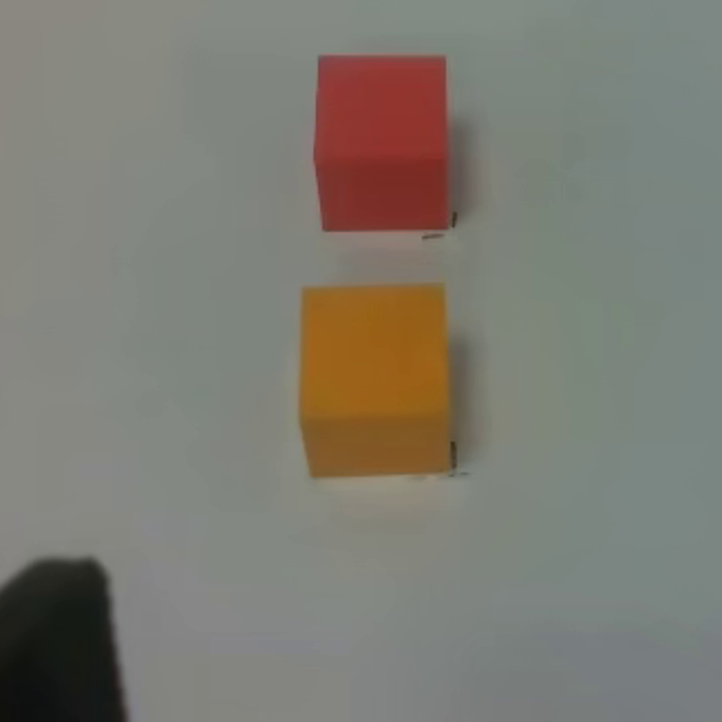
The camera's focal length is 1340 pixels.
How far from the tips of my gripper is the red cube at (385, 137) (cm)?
roughly 30.2 cm
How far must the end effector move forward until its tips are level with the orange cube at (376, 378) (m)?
roughly 0.226 m
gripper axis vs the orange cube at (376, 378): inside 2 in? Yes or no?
no
